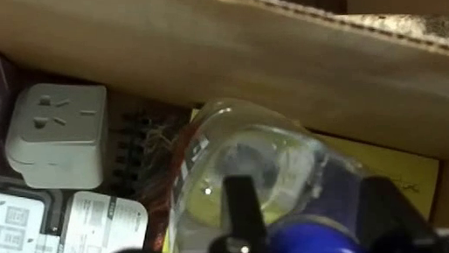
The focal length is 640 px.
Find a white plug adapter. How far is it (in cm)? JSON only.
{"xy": [57, 128], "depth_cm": 33.6}
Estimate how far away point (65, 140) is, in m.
0.332
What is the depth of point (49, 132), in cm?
33.4
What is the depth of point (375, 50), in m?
0.149
